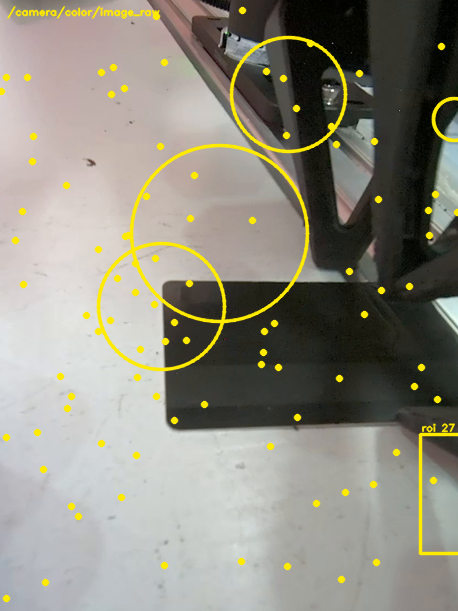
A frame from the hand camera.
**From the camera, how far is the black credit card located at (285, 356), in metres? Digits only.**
0.107

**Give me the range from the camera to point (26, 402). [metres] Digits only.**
0.085

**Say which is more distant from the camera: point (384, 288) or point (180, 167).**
point (180, 167)

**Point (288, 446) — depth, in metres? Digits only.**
0.087

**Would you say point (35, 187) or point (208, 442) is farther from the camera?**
point (35, 187)

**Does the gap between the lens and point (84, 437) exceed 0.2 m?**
No.

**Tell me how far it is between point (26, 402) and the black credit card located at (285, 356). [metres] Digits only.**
0.065

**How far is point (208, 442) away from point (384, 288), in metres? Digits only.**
0.058

